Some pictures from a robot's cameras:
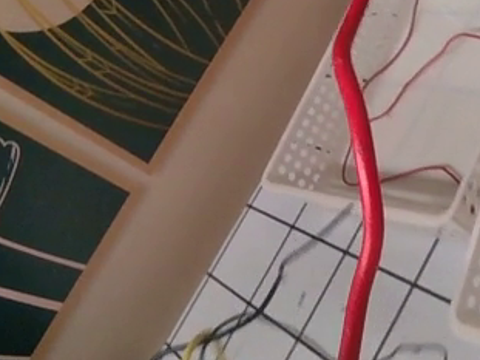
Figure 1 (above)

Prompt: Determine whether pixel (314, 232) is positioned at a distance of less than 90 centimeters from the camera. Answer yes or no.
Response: yes

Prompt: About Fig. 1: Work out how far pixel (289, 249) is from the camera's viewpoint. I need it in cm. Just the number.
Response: 69.1

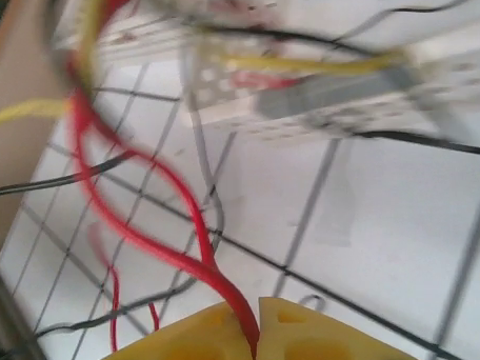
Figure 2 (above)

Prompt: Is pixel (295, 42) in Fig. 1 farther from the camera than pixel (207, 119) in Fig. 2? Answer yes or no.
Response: yes

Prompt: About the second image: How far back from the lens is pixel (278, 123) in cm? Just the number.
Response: 24.6

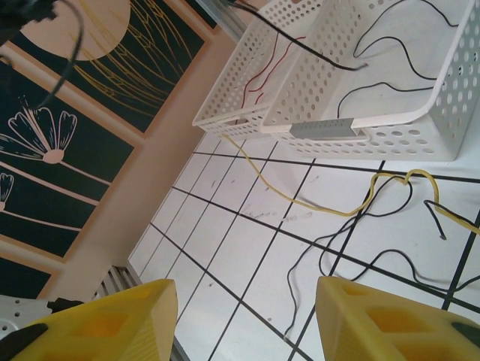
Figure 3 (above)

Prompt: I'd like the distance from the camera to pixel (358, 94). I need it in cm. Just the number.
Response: 40.2

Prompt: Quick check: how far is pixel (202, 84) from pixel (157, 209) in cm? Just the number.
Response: 36.4

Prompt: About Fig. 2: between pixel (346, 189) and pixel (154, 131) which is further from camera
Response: pixel (154, 131)

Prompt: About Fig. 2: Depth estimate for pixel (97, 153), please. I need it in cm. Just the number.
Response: 51.0

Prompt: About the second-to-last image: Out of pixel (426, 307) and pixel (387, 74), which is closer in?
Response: pixel (387, 74)

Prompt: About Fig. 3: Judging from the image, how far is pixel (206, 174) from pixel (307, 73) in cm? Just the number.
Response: 29.6

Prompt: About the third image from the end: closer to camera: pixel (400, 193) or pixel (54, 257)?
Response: pixel (400, 193)

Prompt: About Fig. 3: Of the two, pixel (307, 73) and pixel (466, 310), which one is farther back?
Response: pixel (307, 73)

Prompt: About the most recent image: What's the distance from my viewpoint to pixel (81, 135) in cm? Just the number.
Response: 67.7

